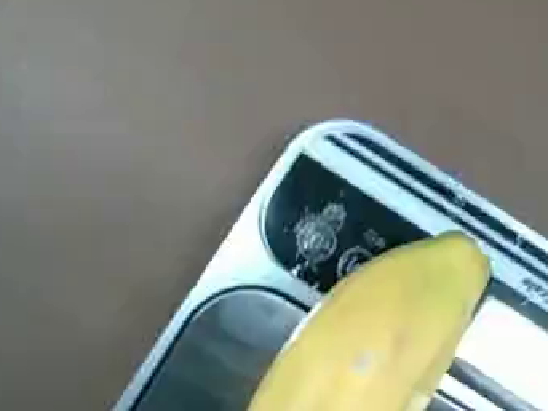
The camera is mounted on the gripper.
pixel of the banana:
[350, 384]
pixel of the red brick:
No red brick visible.
